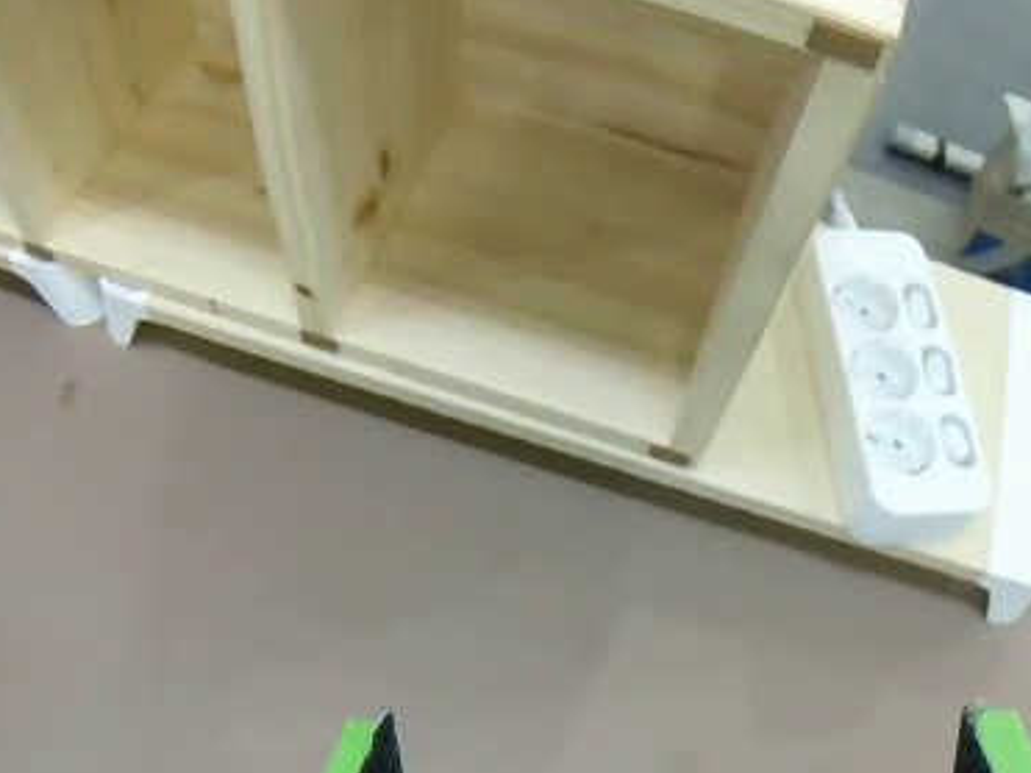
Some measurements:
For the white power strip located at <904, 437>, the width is 0.079 m.
